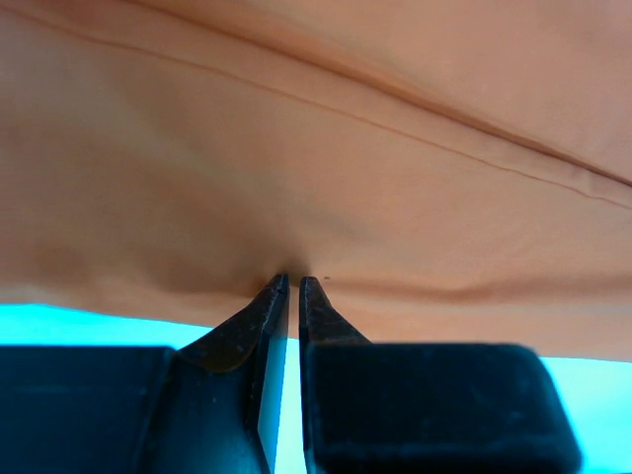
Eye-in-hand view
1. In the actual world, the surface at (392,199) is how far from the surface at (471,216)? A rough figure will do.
About 4 cm
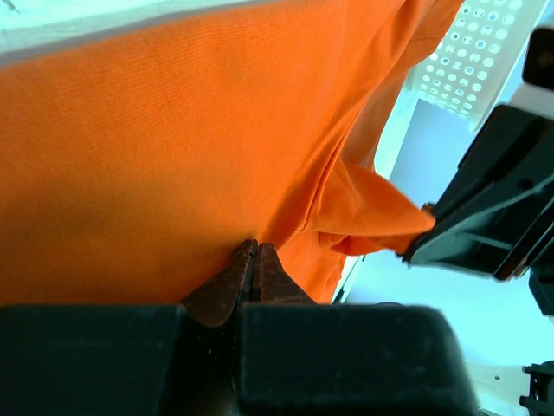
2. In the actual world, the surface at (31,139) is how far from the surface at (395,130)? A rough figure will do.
About 46 cm
